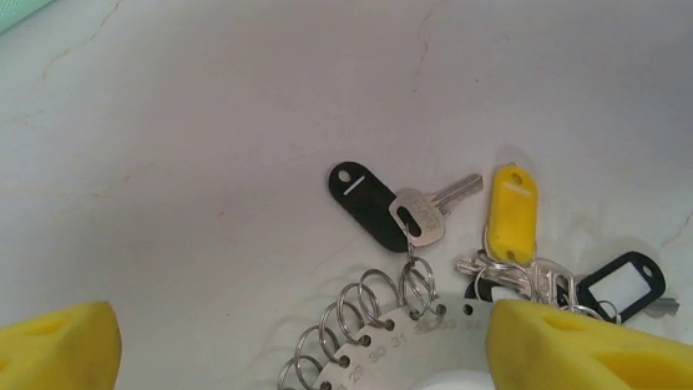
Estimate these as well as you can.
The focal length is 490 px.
Q: In image pixels, stepping by dx = x of the yellow-tagged key at pixel [514, 188] minus x of the black-tagged key at pixel [357, 188] moves you which way, left or right?
A: right
B: left
A: A
Q: Suppose the robot is aiming for the black-tagged key at pixel [357, 188] but is positioned above the yellow-tagged key at pixel [514, 188] by mistake. To fix this, should it move right or left?
A: right
B: left
A: B
